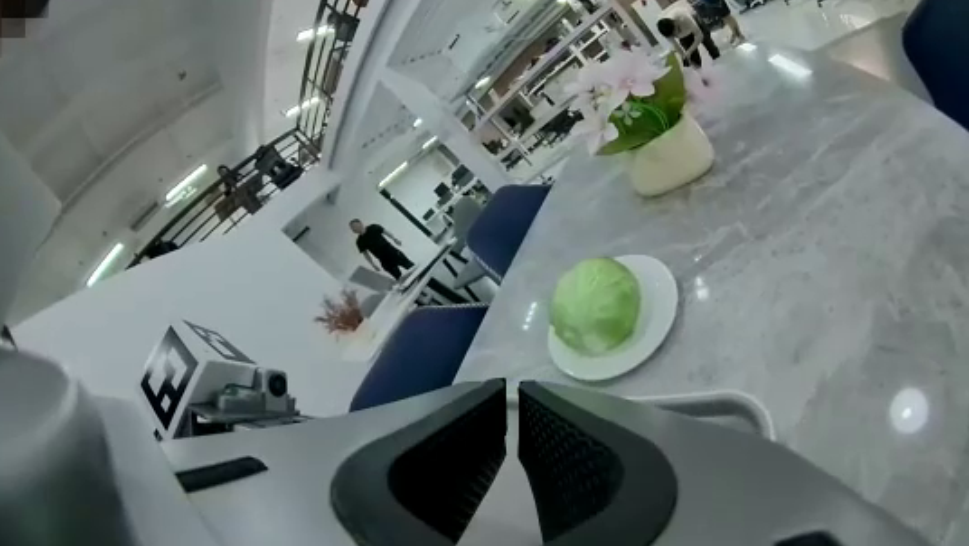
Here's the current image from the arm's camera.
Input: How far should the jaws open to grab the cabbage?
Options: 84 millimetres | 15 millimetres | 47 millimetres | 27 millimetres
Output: 84 millimetres
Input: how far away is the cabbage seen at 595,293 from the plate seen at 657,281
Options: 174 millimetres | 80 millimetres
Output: 80 millimetres
